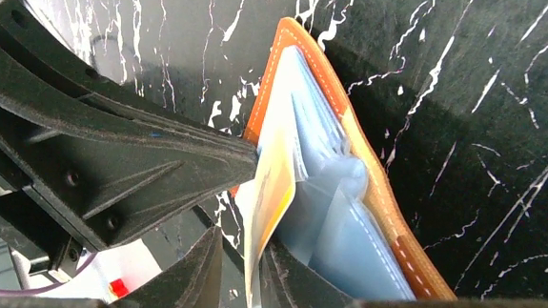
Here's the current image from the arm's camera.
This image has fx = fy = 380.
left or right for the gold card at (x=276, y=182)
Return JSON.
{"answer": "right"}
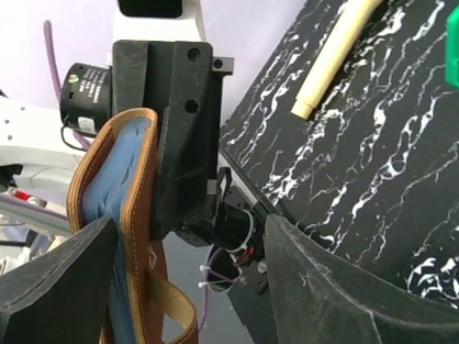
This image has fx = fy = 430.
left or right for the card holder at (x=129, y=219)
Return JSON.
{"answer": "left"}
